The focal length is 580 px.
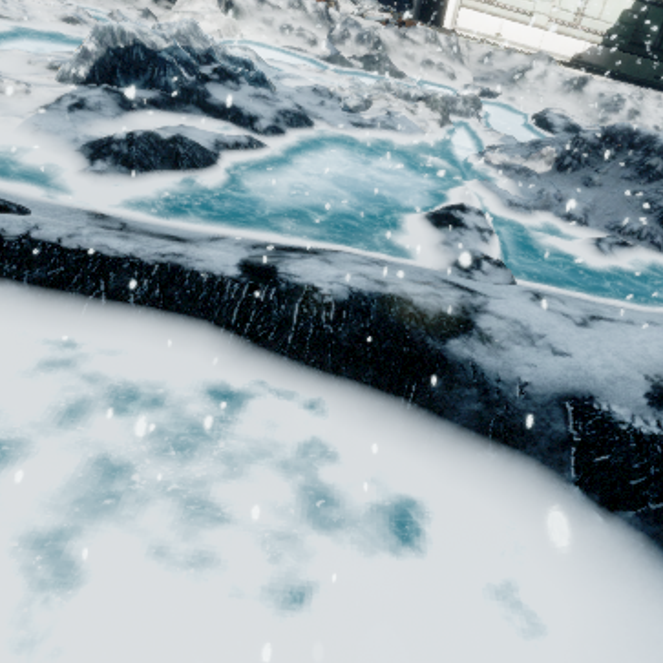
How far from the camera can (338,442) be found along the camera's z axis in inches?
204

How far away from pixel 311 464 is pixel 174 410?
4.42ft

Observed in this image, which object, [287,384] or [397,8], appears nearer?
[287,384]

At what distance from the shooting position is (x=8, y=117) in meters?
10.2

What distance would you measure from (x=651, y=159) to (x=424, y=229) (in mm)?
6308

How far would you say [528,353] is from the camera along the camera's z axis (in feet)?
20.4

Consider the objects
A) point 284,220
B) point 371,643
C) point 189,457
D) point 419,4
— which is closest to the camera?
point 371,643

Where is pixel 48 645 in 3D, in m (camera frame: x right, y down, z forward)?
(-1.69, 1.90, 3.46)

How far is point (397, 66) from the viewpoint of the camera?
21546 mm

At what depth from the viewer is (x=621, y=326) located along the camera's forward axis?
728 centimetres

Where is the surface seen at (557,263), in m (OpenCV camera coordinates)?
(3.93, -1.12, 9.97)

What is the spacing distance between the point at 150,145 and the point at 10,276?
3.95 metres

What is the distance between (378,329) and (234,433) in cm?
191

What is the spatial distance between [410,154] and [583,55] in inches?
659

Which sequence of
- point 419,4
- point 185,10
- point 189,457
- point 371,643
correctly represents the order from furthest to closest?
point 419,4 → point 185,10 → point 189,457 → point 371,643

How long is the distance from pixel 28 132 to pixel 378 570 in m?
8.84

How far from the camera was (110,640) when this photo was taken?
3519mm

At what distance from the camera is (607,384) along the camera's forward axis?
19.2ft

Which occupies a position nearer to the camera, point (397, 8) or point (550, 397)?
point (550, 397)

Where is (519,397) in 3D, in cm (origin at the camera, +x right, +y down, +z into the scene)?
(190, 67, 565)

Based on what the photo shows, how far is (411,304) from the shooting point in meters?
6.54

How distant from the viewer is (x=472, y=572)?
4224 mm

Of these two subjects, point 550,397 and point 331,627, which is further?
point 550,397
